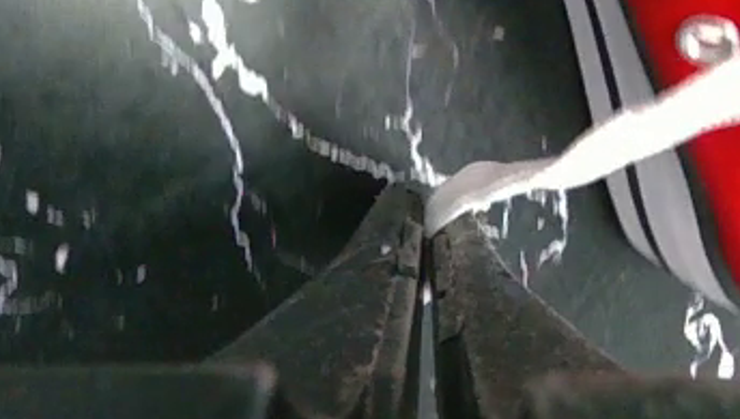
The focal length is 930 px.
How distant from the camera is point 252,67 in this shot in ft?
0.415

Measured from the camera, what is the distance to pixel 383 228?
0.424 feet

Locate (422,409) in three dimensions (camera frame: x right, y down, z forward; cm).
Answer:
(1.0, 3.6, 17.4)

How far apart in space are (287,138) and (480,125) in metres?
0.038

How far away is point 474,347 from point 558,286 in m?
0.104

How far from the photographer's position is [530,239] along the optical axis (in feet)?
0.576

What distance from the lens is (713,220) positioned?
15.4 cm

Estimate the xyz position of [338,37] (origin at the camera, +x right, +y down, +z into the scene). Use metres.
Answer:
(-0.004, -0.025, 0.132)

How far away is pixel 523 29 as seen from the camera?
15.3cm

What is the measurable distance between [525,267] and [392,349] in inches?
3.53

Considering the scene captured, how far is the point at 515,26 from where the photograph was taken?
5.95 inches

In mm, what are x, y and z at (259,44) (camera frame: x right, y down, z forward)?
(-15, -22, 125)

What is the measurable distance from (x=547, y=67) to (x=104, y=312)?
8.2 cm

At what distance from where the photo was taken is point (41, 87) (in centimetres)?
11.2

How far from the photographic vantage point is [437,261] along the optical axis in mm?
121

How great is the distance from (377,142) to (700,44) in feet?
0.169

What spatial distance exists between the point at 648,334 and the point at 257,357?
0.150 metres

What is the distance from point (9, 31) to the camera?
0.107 m
